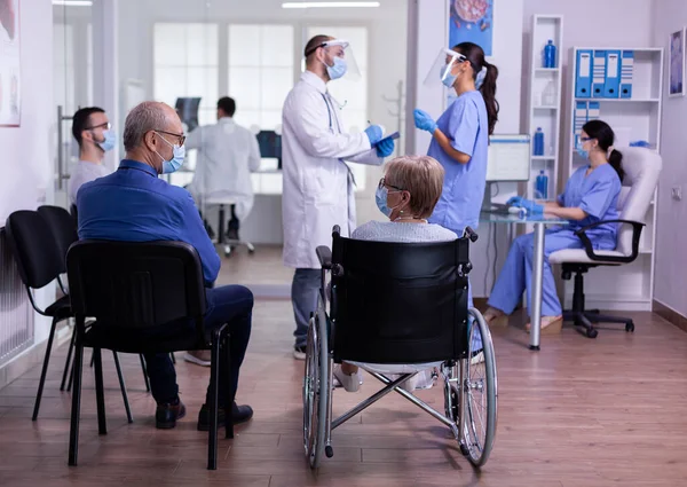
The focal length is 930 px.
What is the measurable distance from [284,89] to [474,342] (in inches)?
146

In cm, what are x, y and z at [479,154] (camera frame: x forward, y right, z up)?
(436, 63, 42)

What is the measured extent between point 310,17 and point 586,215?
229 cm

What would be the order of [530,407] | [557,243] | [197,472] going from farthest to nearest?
[557,243] > [530,407] > [197,472]

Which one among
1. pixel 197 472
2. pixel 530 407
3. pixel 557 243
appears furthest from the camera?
pixel 557 243

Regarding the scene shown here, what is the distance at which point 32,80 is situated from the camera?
4273 mm

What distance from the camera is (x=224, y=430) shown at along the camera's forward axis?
3459 mm

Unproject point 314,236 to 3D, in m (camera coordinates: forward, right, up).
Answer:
(4.51, -0.14, 0.03)

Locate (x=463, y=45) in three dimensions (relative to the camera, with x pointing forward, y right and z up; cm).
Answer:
(448, 57, 95)

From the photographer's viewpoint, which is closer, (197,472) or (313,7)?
(197,472)

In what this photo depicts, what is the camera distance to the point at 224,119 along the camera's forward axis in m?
6.37

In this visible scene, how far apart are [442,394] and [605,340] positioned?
160cm

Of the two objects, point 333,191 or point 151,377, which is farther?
point 333,191

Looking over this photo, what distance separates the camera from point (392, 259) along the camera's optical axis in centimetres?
284

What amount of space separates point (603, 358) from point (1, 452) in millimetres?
2985

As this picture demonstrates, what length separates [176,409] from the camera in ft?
11.6

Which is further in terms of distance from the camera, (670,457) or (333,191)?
(333,191)

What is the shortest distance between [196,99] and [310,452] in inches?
148

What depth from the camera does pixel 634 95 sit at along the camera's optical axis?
6.29 meters

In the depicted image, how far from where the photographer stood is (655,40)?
247 inches

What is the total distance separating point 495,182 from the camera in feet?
19.1

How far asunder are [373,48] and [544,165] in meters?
1.39

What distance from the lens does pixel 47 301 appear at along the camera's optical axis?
15.2ft
